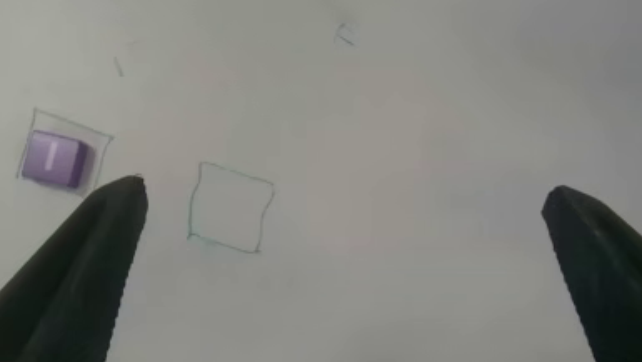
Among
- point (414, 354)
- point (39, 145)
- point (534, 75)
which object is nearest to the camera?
point (39, 145)

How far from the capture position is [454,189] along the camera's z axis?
1.191ft

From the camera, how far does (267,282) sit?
1.126 ft

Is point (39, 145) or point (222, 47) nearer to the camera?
point (39, 145)

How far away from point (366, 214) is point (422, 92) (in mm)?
90

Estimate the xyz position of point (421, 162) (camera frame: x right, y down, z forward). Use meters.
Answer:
(0.066, -0.012, 0.363)

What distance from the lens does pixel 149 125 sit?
0.347 meters

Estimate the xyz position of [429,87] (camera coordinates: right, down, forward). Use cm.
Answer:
(7.2, -6.2, 36.9)

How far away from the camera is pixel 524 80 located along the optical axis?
377 millimetres

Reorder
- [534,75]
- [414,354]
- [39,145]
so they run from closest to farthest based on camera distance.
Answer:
1. [39,145]
2. [414,354]
3. [534,75]

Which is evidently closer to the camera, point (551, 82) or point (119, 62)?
point (119, 62)

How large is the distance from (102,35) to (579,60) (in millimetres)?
319

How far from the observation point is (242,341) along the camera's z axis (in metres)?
0.337

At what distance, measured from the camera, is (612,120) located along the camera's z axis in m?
0.380

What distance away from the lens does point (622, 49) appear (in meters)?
0.387

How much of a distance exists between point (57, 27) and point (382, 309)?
27.7cm

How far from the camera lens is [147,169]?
0.344 m

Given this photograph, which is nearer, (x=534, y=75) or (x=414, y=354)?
(x=414, y=354)

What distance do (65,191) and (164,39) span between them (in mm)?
116

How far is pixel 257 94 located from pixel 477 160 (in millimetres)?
152

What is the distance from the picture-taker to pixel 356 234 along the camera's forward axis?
353 millimetres

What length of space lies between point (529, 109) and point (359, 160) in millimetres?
122

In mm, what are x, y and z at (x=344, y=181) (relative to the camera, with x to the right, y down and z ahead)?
(15, 1, 356)
